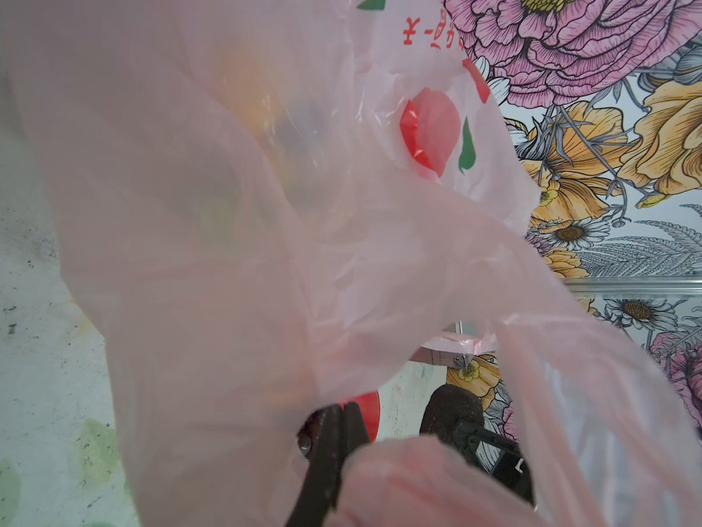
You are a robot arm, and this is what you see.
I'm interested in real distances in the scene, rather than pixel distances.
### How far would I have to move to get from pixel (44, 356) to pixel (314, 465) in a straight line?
Pixel (44, 356) and pixel (314, 465) are 21.7 cm apart.

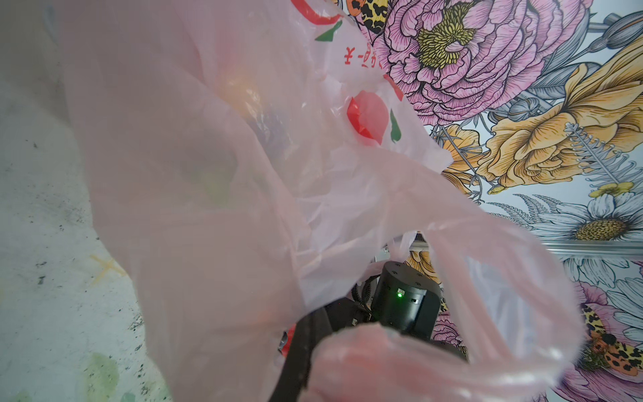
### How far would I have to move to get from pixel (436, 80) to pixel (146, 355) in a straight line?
Pixel (436, 80) and pixel (146, 355) are 60.8 cm apart.

